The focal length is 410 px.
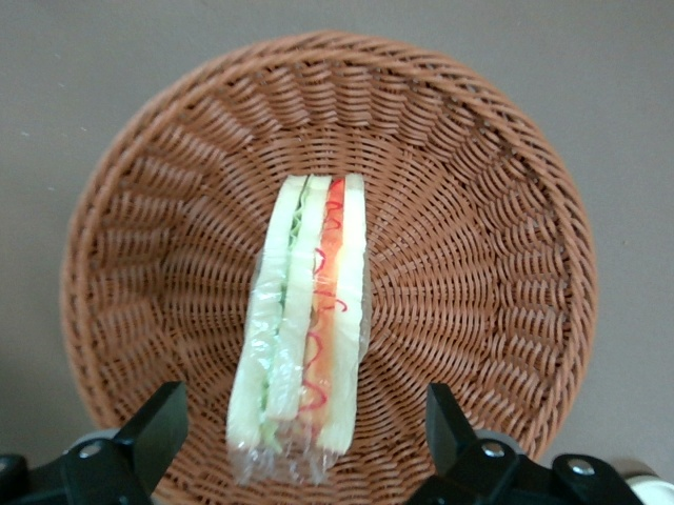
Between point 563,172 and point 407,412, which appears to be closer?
point 563,172

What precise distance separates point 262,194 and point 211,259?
53 millimetres

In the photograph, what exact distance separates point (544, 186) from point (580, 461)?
0.16m

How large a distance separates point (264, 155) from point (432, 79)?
0.11m

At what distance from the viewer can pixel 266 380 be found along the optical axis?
0.535ft

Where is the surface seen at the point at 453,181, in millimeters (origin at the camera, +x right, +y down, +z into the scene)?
(73, -49, 261)

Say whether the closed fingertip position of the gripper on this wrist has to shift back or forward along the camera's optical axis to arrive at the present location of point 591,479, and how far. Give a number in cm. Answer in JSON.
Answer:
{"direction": "back", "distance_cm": 7.2}

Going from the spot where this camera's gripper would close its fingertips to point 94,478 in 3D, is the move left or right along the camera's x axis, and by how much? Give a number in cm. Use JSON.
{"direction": "left", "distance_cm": 4.4}

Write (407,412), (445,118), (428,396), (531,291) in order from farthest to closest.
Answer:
(407,412)
(531,291)
(445,118)
(428,396)

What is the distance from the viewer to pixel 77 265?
215 millimetres

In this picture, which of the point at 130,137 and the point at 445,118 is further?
the point at 445,118

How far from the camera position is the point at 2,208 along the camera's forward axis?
0.861ft

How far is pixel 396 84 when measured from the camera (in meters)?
0.22

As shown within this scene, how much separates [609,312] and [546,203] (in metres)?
0.12

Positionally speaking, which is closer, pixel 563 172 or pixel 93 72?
pixel 563 172

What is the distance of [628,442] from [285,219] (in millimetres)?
306

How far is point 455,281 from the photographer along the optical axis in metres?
0.27

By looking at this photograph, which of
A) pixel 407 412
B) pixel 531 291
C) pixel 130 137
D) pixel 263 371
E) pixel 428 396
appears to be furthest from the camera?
pixel 407 412

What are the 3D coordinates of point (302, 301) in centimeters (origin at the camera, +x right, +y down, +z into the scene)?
(-1.6, 1.9, 17.9)

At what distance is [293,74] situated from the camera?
21.7 cm

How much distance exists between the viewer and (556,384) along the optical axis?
9.12 inches

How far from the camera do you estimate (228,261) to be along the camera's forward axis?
0.852ft

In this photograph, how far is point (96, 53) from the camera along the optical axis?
256mm

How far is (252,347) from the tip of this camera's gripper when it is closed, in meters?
0.03

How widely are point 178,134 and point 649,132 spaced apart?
1.008ft

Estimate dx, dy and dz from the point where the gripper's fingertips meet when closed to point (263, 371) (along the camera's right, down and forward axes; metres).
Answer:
(-0.019, -0.006, 0.002)

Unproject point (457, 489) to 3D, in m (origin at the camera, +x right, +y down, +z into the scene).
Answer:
(0.024, 0.048, 0.084)
